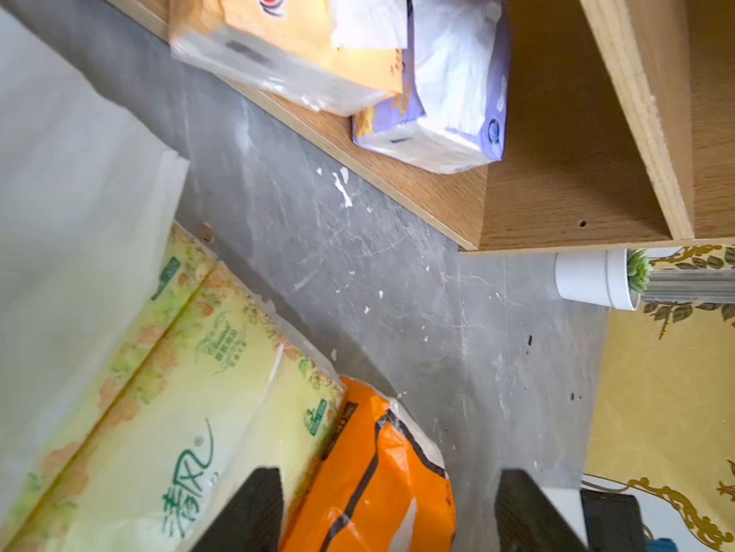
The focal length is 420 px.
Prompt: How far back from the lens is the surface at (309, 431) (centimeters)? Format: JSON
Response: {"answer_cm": 18.4}

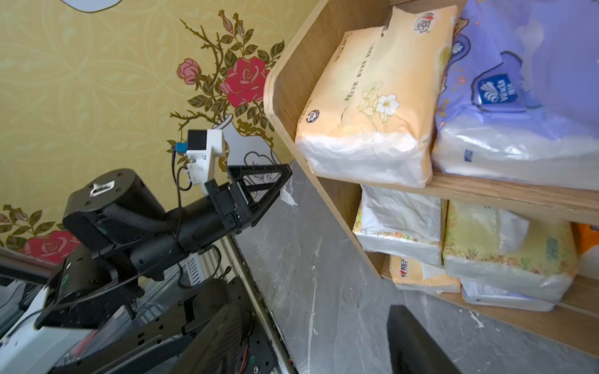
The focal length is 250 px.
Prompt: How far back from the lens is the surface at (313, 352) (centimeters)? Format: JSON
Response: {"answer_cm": 44.4}

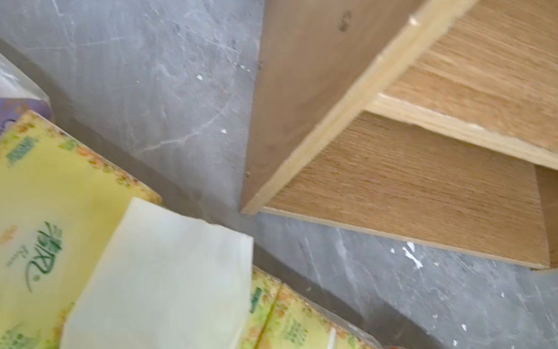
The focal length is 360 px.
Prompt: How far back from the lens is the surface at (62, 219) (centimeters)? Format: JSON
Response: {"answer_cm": 18.9}

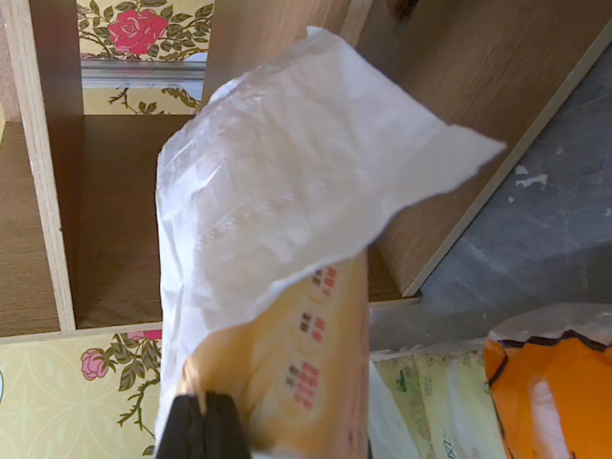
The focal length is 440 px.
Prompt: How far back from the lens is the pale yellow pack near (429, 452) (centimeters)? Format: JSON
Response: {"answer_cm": 37.6}

